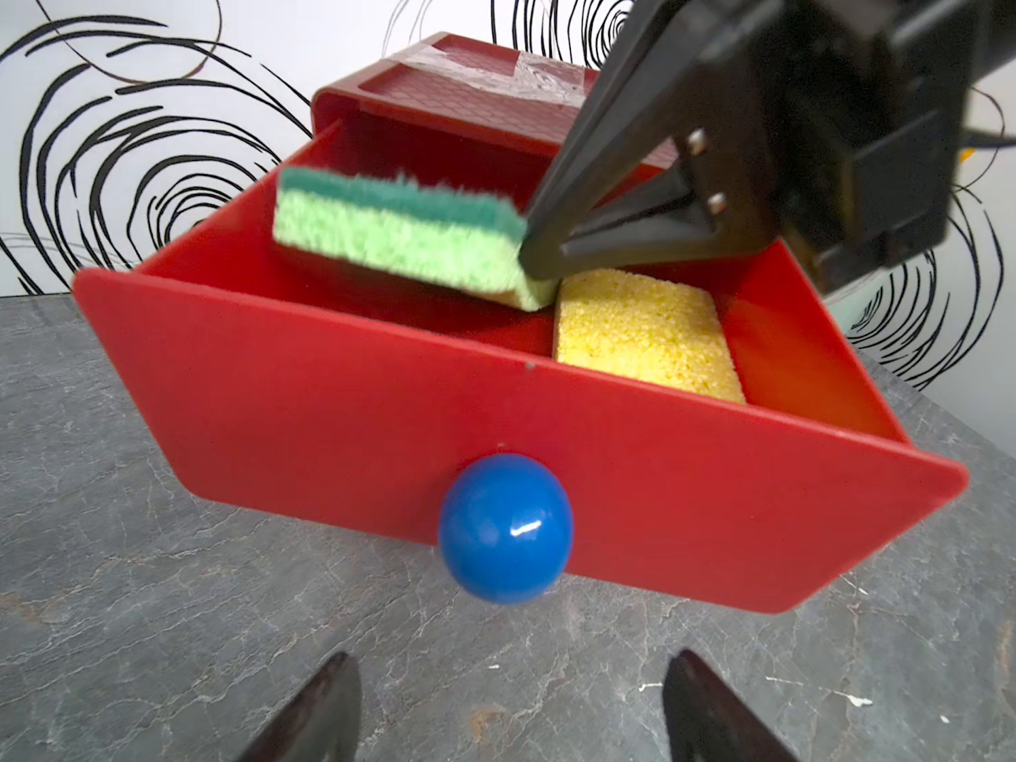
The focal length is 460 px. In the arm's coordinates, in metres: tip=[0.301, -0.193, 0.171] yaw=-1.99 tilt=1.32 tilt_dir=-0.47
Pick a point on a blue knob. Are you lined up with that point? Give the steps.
Blue knob: pixel (508, 516)
Where the gripper would land if lowered vertically: below the image
Gap right in the image: about -0.006 m
Gap up in the image: about 0.018 m
Image right, in the arm's axes = (cos(yaw), sin(yaw)) = (cos(-1.99), sin(-1.99)) = (-0.407, -0.913)
Image up, in the arm's axes = (-sin(yaw), cos(yaw)) = (0.913, -0.407)
Move = gap right * image right + gap up * image up = -0.006 * (-0.407, -0.913) + 0.018 * (0.913, -0.407) = (0.019, -0.002) m
Target = tip + move = (0.301, -0.193) + (0.019, -0.002) = (0.320, -0.195) m
Distance to move = sqrt(0.019^2 + (-0.002)^2) = 0.019 m
Lined up (within 0.02 m)? 0.019 < 0.02, so yes
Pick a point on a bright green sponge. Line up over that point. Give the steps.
Bright green sponge: pixel (440, 236)
Where the gripper would land if lowered vertically: below the image
Gap right in the image: about -0.029 m
Gap up in the image: about 0.093 m
Image right, in the arm's axes = (cos(yaw), sin(yaw)) = (cos(-1.99), sin(-1.99)) = (-0.407, -0.913)
Image up, in the arm's axes = (-sin(yaw), cos(yaw)) = (0.913, -0.407)
Move = gap right * image right + gap up * image up = -0.029 * (-0.407, -0.913) + 0.093 * (0.913, -0.407) = (0.097, -0.011) m
Target = tip + move = (0.301, -0.193) + (0.097, -0.011) = (0.398, -0.204) m
Distance to move = sqrt(0.097^2 + (-0.011)^2) = 0.098 m
Lined up to begin with (within 0.02 m)? 0.098 >= 0.02, so no
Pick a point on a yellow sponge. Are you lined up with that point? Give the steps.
Yellow sponge: pixel (639, 327)
Where the gripper would land if lowered vertically: below the image
Gap right in the image: about 0.050 m
Gap up in the image: about 0.120 m
Image right, in the arm's axes = (cos(yaw), sin(yaw)) = (cos(-1.99), sin(-1.99)) = (-0.407, -0.913)
Image up, in the arm's axes = (-sin(yaw), cos(yaw)) = (0.913, -0.407)
Move = gap right * image right + gap up * image up = 0.050 * (-0.407, -0.913) + 0.120 * (0.913, -0.407) = (0.089, -0.094) m
Target = tip + move = (0.301, -0.193) + (0.089, -0.094) = (0.390, -0.287) m
Distance to move = sqrt(0.089^2 + (-0.094)^2) = 0.129 m
Lined up (within 0.02 m)? 0.129 >= 0.02, so no
